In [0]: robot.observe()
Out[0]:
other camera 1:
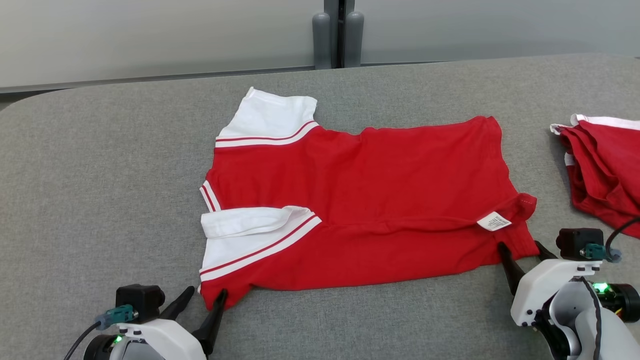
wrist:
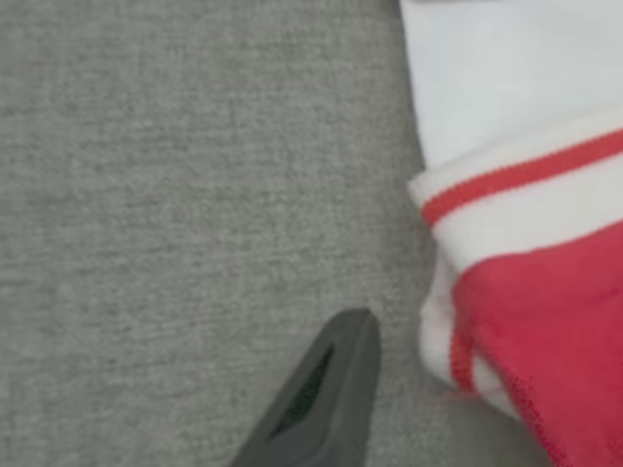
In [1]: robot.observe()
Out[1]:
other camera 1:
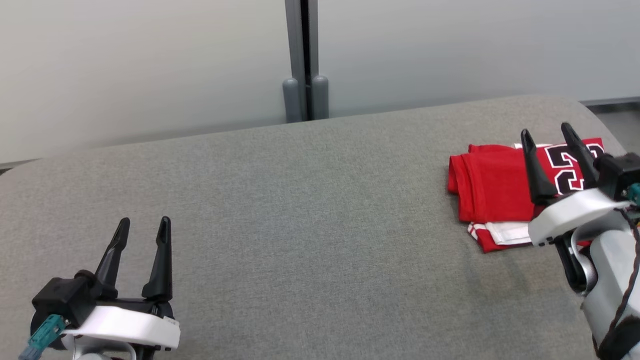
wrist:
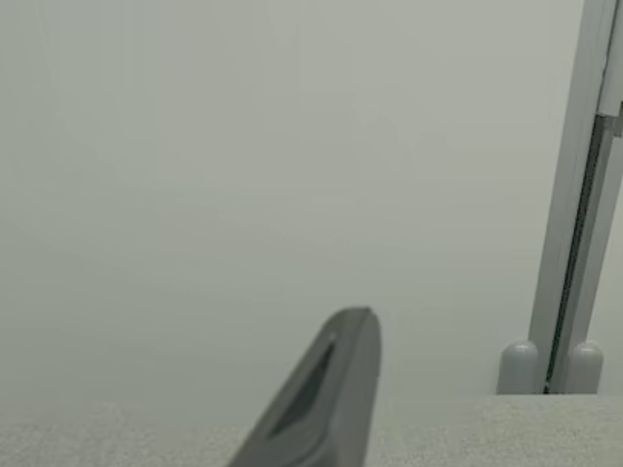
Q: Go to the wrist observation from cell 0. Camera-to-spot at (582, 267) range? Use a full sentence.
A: From the lens, the spot at (582, 267) is about 0.103 m away.
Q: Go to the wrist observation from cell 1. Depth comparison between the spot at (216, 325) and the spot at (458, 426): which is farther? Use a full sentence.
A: Seen from the camera, of the spot at (216, 325) and the spot at (458, 426) the further one is the spot at (216, 325).
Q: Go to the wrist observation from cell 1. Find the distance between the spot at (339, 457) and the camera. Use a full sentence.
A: Looking through the camera, the spot at (339, 457) is about 0.085 m away.
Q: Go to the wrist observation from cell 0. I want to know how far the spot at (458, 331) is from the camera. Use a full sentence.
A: Relative to the camera, the spot at (458, 331) sits at a depth of 0.105 m.
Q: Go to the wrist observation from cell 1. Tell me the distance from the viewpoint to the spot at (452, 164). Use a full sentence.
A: The spot at (452, 164) has a depth from the camera of 0.703 m.
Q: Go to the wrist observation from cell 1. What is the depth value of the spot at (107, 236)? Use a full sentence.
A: Along the camera's viewing axis, the spot at (107, 236) is 0.745 m out.
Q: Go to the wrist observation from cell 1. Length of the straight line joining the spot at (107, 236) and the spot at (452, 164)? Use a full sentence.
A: From the spot at (107, 236) to the spot at (452, 164) it is 0.310 m.
